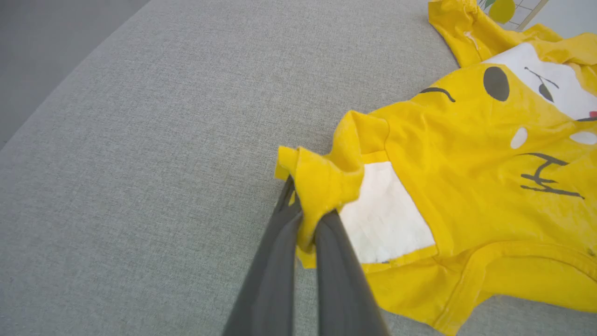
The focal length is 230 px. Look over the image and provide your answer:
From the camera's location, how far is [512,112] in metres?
0.19

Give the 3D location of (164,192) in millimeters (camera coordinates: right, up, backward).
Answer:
(-97, -25, -166)

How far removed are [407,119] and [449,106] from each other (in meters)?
0.04

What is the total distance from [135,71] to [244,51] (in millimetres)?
108

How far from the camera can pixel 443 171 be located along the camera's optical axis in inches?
6.55

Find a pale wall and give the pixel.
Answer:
(566, 16)

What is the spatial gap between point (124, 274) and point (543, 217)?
29.1 cm

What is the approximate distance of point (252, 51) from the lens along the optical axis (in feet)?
0.76

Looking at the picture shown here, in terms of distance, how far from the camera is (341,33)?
0.831 feet

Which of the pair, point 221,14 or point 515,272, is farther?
point 221,14

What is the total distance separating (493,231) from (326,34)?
23.6 cm

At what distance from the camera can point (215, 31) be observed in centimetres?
24.8

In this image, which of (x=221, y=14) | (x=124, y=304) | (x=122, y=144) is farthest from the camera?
(x=221, y=14)

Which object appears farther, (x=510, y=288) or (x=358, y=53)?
(x=358, y=53)

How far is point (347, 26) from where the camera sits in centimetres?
26.1

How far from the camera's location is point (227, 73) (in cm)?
21.7

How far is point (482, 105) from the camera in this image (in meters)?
0.19

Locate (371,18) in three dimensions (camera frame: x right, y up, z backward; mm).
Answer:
(90, 172, -275)
